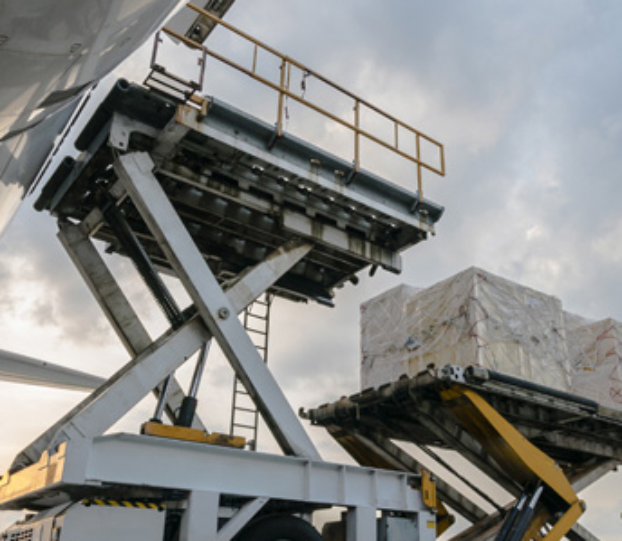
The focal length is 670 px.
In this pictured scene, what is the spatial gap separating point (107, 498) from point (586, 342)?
10.4m

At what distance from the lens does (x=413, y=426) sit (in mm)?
12655

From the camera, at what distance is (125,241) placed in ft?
33.9

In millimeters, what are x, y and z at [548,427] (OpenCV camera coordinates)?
(4604, 3044, 12451)

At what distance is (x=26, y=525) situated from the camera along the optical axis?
768 centimetres

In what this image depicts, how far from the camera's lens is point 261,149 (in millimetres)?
9672

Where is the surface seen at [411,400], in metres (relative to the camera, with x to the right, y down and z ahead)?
(1.70, 2.20, 11.06)

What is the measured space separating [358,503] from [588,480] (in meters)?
6.77

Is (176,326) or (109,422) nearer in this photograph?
(109,422)

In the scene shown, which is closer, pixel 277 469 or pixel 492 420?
pixel 277 469

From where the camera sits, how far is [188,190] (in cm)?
1009

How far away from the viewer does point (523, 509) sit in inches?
412

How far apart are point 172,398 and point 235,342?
170cm

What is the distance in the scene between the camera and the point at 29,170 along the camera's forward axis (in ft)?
21.4

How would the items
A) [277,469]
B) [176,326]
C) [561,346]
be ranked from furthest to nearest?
[561,346]
[176,326]
[277,469]

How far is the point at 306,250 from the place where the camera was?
35.0 ft

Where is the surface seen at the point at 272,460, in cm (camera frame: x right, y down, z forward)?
(-47, 235, 817)

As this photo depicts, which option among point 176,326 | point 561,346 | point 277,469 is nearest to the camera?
point 277,469

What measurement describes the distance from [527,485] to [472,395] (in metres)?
2.16

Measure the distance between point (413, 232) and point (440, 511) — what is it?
5360 mm

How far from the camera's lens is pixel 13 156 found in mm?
5658

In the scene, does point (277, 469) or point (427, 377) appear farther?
point (427, 377)

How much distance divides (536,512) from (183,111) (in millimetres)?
8487
